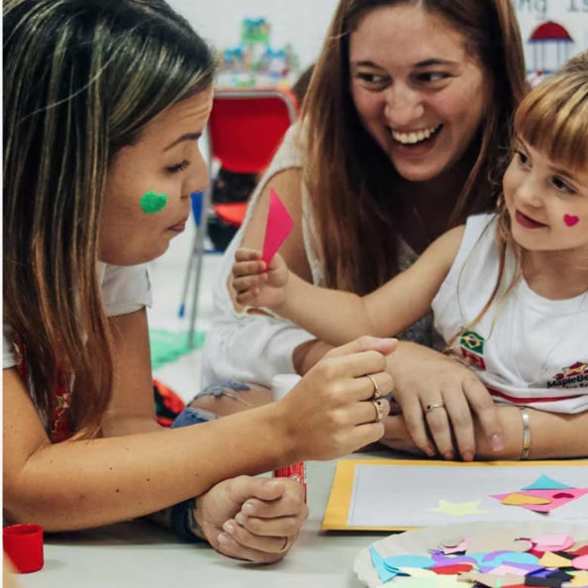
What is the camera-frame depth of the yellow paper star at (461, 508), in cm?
108.6
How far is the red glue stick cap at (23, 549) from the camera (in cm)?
92.0
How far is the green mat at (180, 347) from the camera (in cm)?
392.4
